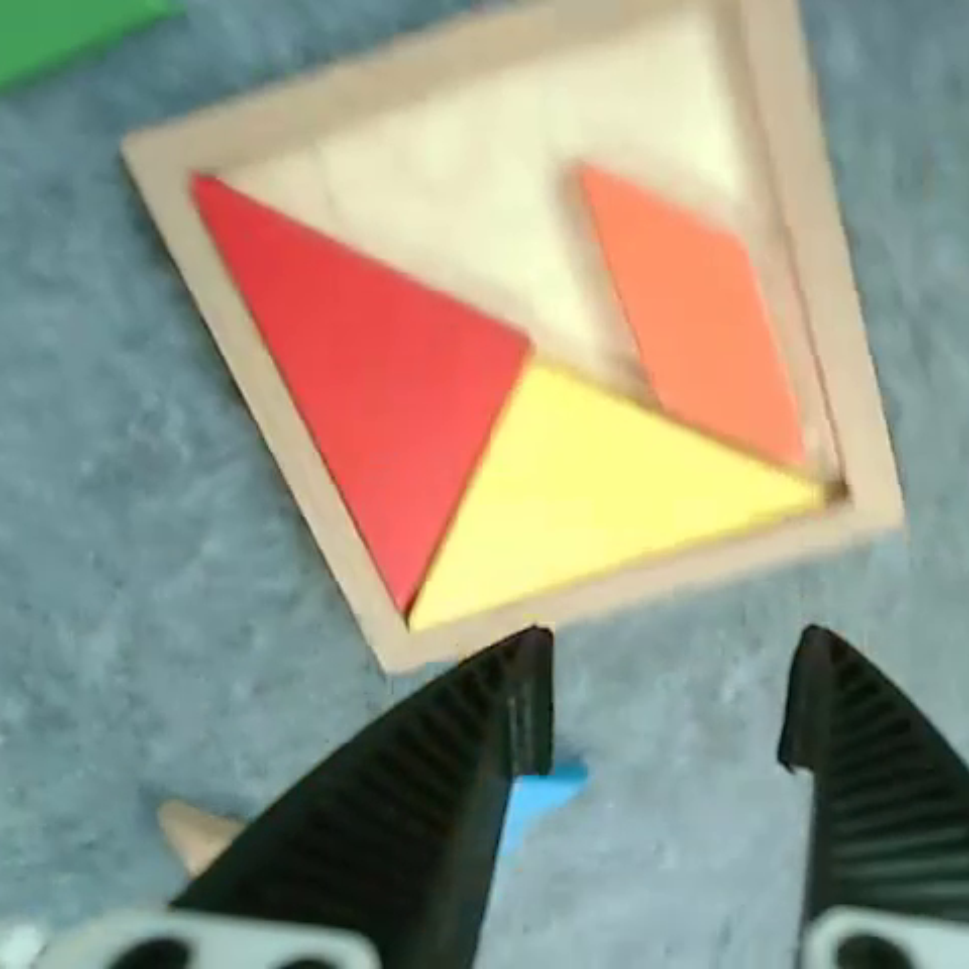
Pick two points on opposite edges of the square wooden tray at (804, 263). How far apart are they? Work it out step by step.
True size ≈ 12.2 cm
Edge pixels: (244, 400), (841, 228)
Size in pixels = sqrt((841 - 244)^2 + (400 - 228)^2) = 621 px
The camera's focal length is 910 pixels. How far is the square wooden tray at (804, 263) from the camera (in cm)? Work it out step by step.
Depth = focal length * true size / size in pixels = 910 * 12.2 / 621 = 17.9 cm
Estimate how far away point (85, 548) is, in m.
0.203
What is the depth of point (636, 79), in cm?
16.6
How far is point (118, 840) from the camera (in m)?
0.233
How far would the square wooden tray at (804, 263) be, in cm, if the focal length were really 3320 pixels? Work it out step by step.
Depth = focal length * true size / size in pixels = 3320 * 12.2 / 621 = 65.2 cm
